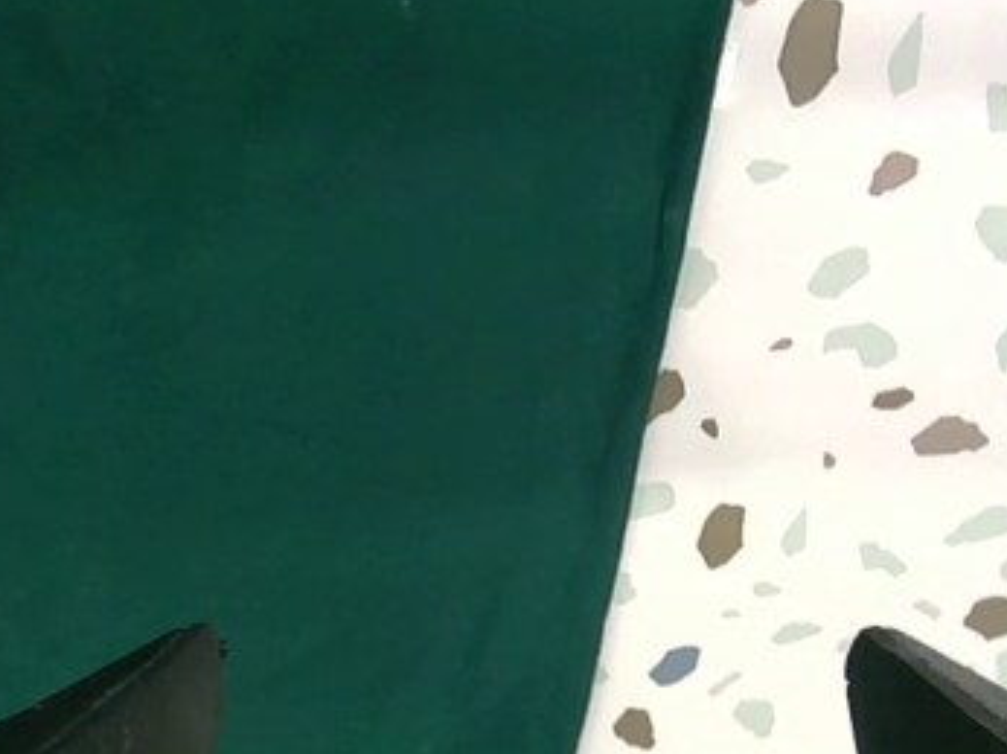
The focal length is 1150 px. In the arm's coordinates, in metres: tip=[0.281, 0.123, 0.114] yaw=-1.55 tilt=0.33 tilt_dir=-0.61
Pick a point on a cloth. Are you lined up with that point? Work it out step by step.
Cloth: at (144, 225)
Where the gripper would land: (437, 315)
Gap right in the picture ≈ -0.054 m
Gap up in the picture ≈ 0.023 m
Picture right, in the arm's axes = (cos(yaw), sin(yaw)) = (cos(-1.55), sin(-1.55)) = (0.021, -1.000)
Picture up, in the arm's axes = (-sin(yaw), cos(yaw)) = (1.000, 0.021)
Move = gap right × picture right + gap up × picture up = -0.054 × (0.021, -1.000) + 0.023 × (1.000, 0.021) = (0.022, 0.054) m
Goal = tip + move = (0.281, 0.123) + (0.022, 0.054) = (0.303, 0.177) m
Length of the move = √(0.022² + 0.054²) = 0.058 m
Lined up (within 0.02 m)? 0.058 ≥ 0.02, so no
